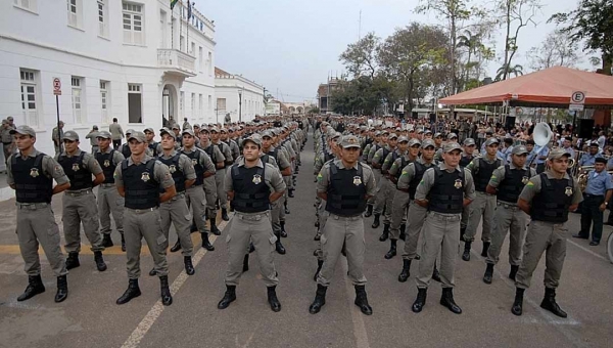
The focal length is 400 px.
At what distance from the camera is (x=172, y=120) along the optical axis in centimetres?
2373

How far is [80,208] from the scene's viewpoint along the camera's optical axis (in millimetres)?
6043

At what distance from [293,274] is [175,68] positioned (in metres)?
19.9

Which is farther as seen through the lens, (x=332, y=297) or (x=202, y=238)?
(x=202, y=238)

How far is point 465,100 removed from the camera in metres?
18.6

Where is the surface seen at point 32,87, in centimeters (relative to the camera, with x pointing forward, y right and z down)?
(1495, -1012, -319)

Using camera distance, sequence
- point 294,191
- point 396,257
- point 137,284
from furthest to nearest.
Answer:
point 294,191
point 396,257
point 137,284

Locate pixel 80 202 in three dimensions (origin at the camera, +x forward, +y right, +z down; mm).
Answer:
(6027, -3368, 418)

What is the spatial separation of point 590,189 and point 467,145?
2715mm

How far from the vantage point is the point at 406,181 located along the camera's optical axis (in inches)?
258

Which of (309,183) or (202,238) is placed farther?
(309,183)

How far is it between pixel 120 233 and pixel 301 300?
13.8 feet

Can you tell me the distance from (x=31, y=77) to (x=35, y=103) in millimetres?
962

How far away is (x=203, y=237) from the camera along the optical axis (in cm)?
726

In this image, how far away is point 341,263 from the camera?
6816 millimetres

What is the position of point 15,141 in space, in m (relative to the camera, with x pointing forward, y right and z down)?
(5.16, -3.70, -0.41)

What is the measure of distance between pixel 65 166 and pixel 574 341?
699cm

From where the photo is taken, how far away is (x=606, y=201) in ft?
24.7

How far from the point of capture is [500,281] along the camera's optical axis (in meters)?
6.22

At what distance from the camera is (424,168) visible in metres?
6.68

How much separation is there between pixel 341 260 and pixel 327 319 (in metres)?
2.17

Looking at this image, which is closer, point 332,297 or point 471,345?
point 471,345

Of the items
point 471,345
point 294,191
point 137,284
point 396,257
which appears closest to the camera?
point 471,345
